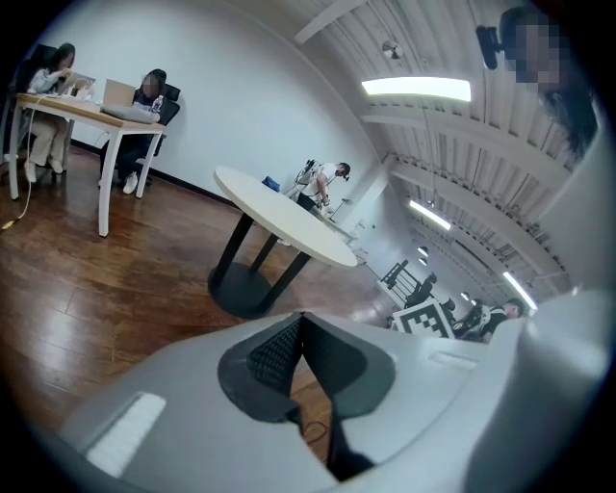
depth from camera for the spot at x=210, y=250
Approximately 44in.
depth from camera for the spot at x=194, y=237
Approximately 43in.
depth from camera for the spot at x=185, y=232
Approximately 42in.
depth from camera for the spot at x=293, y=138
Approximately 71in.
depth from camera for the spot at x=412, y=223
Approximately 165in.
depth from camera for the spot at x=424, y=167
Approximately 83in.
